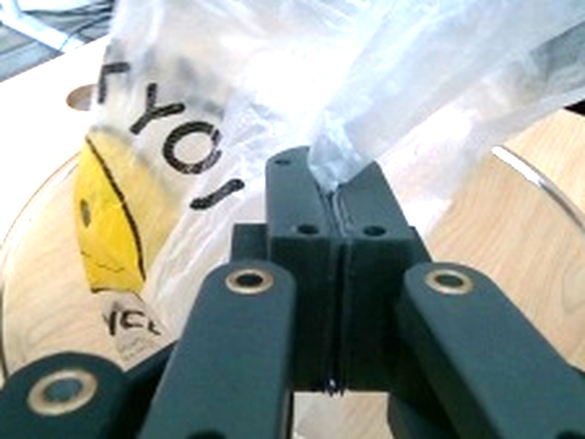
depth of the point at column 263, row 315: 7.0 centimetres
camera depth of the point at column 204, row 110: 14.3 centimetres
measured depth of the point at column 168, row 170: 14.7 centimetres
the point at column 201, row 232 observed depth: 14.5 centimetres
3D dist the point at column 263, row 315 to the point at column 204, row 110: 8.6 centimetres
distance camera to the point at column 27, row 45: 180.3 centimetres
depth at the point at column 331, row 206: 9.8 centimetres
